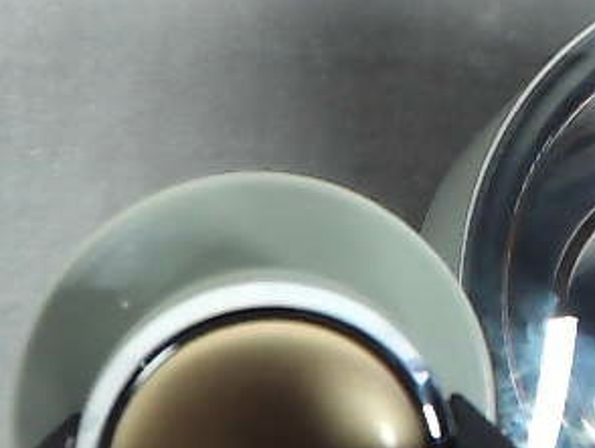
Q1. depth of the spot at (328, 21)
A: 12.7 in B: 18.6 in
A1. B

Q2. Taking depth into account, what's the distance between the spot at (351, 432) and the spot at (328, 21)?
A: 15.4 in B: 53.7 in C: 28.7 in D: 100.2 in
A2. A

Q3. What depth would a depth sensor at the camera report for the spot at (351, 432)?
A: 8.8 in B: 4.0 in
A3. B

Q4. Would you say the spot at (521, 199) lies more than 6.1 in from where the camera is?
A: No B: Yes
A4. B

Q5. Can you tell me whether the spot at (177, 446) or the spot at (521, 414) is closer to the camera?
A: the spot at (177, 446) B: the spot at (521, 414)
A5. A

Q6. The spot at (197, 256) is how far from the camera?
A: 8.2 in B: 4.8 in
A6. B

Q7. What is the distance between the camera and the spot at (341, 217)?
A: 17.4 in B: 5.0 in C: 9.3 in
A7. B

